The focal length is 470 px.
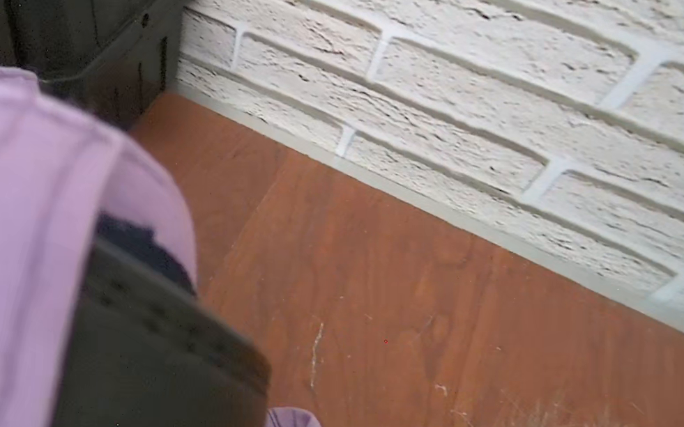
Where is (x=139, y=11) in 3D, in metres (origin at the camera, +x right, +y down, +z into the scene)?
(-0.164, -0.154, 0.371)

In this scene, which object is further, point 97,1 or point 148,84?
point 148,84

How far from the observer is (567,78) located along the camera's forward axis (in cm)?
42.1

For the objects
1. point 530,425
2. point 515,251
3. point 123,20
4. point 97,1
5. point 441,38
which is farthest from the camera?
point 515,251

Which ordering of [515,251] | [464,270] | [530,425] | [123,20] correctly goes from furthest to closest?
[515,251] > [464,270] > [530,425] > [123,20]

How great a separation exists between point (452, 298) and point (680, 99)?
193 millimetres

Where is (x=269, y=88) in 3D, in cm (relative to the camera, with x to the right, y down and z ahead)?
(-7.8, -11.7, 49.0)

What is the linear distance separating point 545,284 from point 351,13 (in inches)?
10.87

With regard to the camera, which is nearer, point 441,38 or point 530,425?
point 530,425

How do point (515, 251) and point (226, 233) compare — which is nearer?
point (226, 233)

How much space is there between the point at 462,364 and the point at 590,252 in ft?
0.61

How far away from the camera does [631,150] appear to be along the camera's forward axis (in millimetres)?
445

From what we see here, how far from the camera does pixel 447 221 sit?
0.51m

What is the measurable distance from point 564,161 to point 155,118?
368mm

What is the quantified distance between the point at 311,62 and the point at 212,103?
125 millimetres

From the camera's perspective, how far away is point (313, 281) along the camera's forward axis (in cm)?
40.2

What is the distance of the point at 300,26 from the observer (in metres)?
0.44

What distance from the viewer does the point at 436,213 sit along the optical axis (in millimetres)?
511

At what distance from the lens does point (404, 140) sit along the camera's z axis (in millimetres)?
490

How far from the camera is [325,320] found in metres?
0.38

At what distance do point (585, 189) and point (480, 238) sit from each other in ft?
0.28

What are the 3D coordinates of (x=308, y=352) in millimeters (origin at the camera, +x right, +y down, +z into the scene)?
(-27, 100, 361)

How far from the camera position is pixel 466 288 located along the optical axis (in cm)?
44.7
